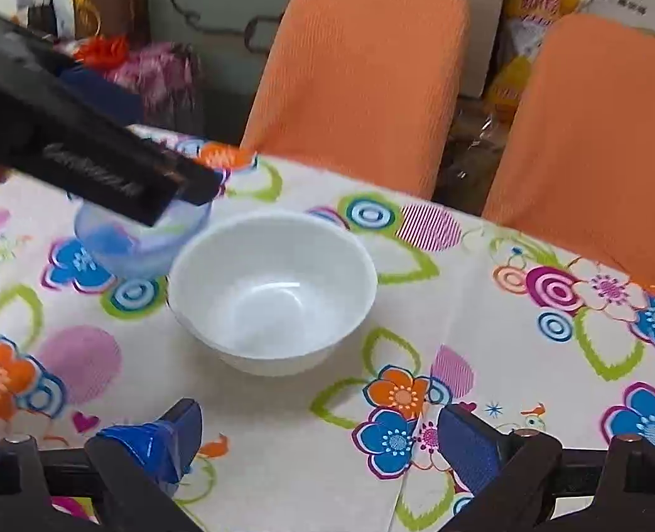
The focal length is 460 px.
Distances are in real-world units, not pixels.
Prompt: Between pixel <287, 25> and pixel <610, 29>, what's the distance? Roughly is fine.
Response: 56 cm

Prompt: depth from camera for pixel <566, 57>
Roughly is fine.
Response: 63 cm

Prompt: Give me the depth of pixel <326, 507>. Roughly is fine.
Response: 21 cm

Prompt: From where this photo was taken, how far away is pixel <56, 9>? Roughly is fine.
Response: 161 cm

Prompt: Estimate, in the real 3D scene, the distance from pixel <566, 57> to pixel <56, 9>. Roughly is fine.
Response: 203 cm

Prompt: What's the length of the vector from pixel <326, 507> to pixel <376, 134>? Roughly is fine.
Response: 67 cm

